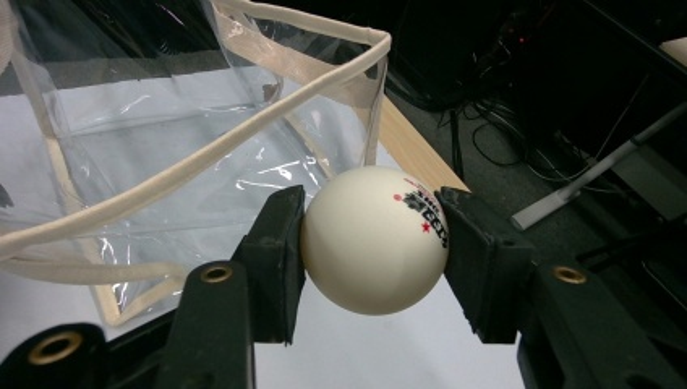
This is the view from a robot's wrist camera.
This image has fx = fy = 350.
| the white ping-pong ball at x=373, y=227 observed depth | 3.2 in |
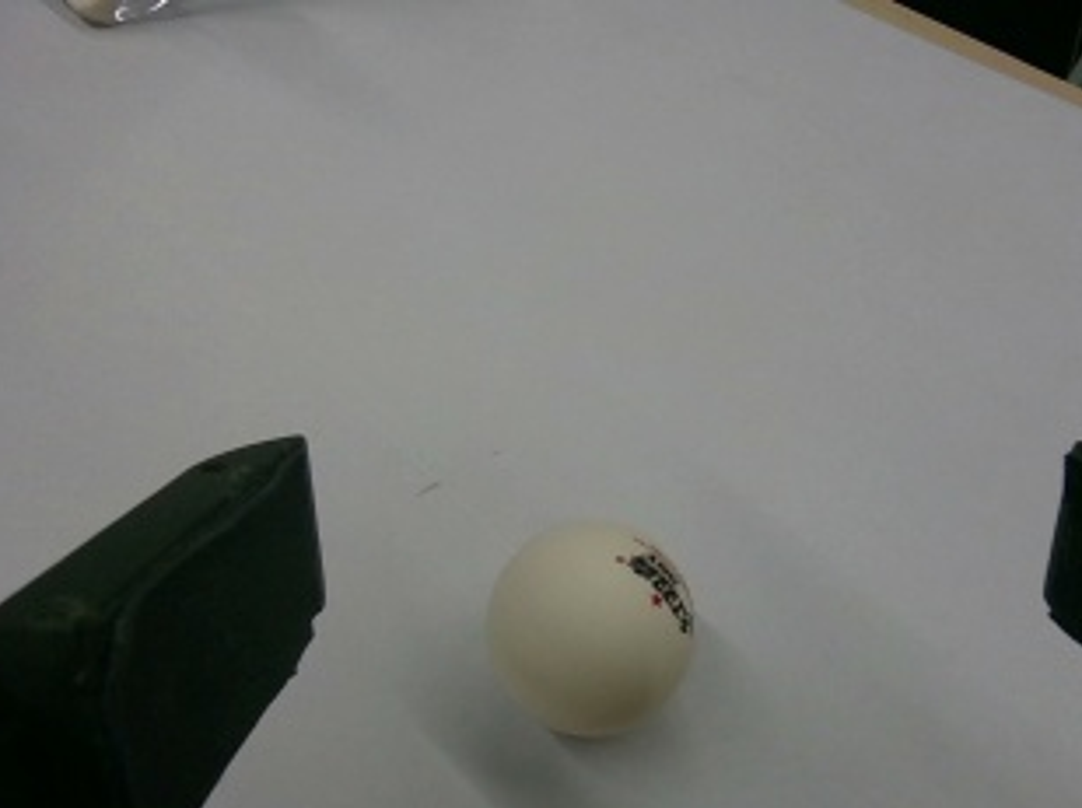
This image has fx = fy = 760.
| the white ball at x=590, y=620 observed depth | 5.1 in |
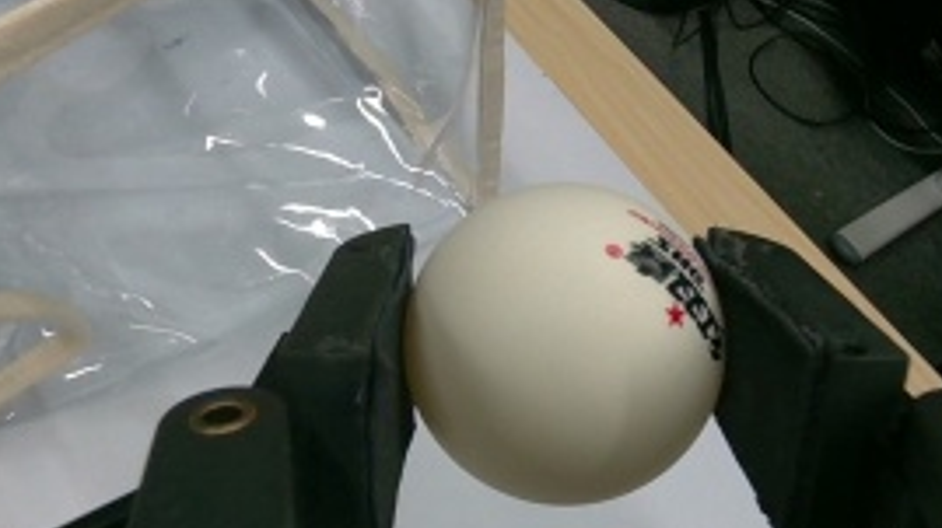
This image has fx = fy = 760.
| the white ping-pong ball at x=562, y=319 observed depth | 3.2 in |
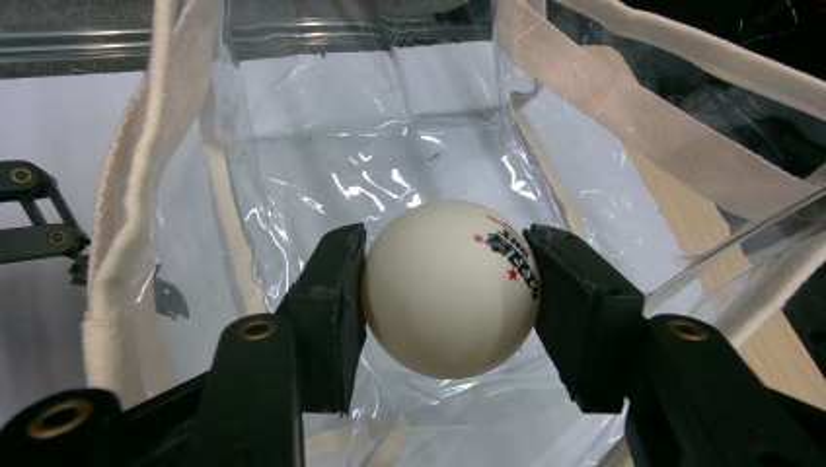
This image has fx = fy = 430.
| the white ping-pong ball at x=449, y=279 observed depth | 3.2 in |
